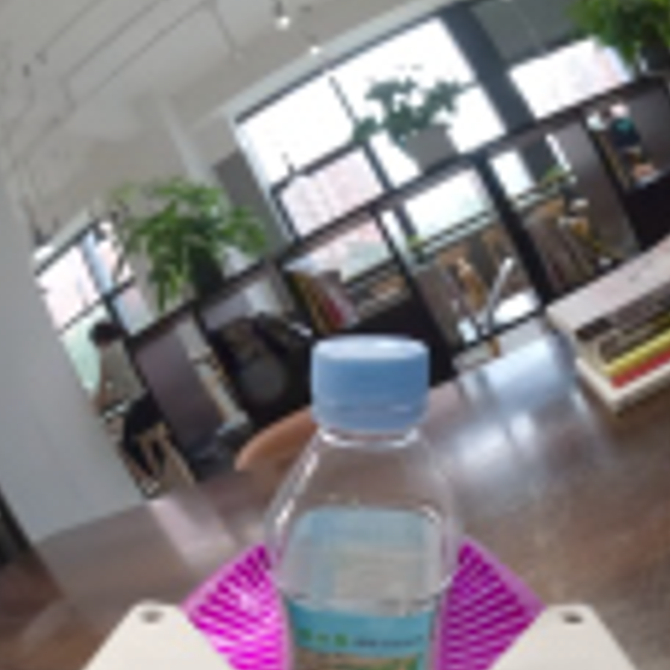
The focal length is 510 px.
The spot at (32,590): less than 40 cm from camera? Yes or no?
No

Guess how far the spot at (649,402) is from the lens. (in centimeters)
Approx. 43.1 cm

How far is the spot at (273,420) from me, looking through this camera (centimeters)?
Approx. 182.8 cm

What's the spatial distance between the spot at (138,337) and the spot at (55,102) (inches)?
Approx. 154.3 in

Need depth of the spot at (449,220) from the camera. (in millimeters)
Approx. 5469 mm

